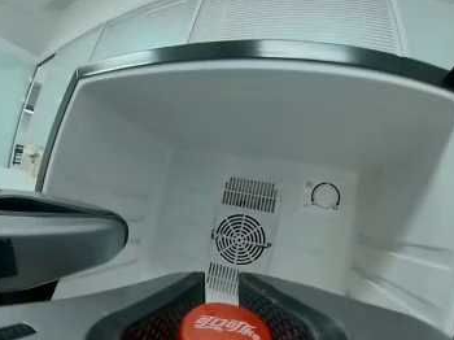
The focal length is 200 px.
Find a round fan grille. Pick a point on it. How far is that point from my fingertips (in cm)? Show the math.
Where the fingertips would meet: at (211, 268), depth ≈ 10.7 cm
Round fan grille: at (241, 243), depth ≈ 31.1 cm
Ahead = object depth − fingertip depth = 31.1 − 10.7 = 20.4 cm
Right of the fingertips ≈ 3.7 cm
Down from the fingertips ≈ 5.8 cm
Distance = √(ahead² + right² + down²) = √(20.4² + 3.7² + 5.8²) = 21.5 cm
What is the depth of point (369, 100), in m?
0.12
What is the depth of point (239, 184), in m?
0.33
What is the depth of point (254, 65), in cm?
12.3
